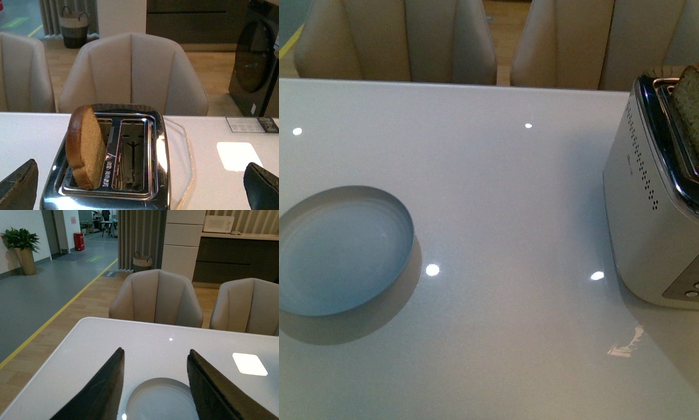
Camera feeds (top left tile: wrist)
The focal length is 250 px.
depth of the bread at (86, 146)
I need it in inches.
12.3 inches

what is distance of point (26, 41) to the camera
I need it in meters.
0.889 meters

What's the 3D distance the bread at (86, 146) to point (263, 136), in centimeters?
55.6 centimeters

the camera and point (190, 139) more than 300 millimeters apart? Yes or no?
yes

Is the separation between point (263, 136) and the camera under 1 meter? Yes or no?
yes

